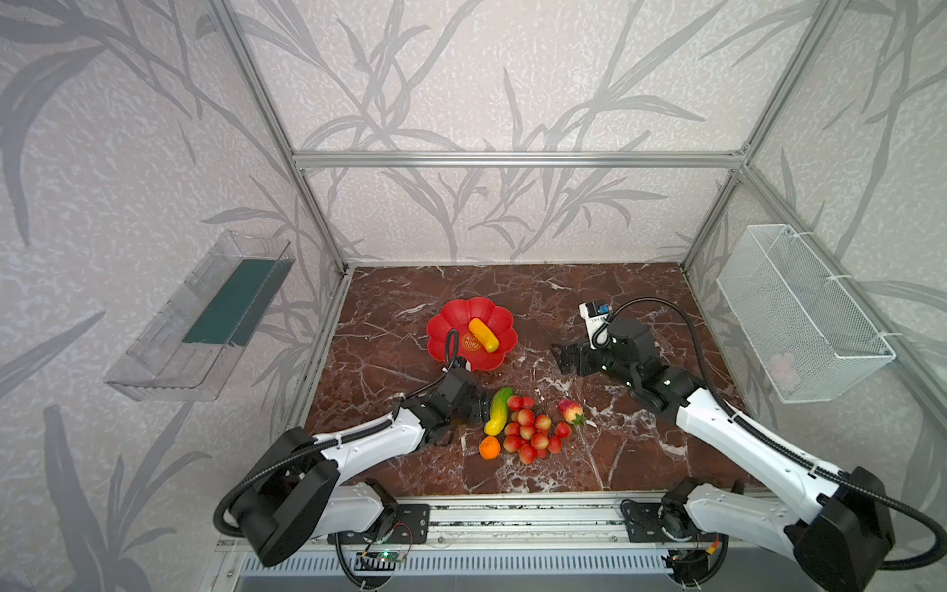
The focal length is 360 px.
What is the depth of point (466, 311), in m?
1.089
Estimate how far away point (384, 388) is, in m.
0.951
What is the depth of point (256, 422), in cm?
85.3
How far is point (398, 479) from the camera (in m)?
0.816
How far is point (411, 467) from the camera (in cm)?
83.0
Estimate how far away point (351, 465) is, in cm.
48.5
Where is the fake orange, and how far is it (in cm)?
(489, 447), 81.6 cm
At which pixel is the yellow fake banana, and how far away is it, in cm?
(476, 326), 103.4 cm
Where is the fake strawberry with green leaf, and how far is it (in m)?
(571, 411), 0.870 m
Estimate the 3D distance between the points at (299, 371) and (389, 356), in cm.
27.1
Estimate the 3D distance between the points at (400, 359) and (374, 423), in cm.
46.5
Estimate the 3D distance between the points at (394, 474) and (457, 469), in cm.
14.3
